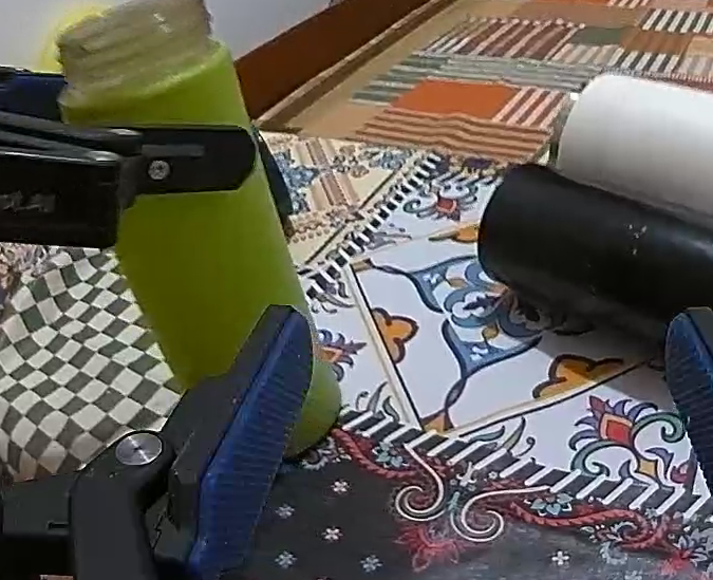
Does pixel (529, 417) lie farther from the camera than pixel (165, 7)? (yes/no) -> yes
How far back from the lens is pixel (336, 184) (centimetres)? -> 45.7
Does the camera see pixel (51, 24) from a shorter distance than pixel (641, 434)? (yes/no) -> no
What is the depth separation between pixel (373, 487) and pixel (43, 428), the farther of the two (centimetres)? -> 6.0
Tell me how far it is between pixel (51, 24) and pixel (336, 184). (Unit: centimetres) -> 117.1
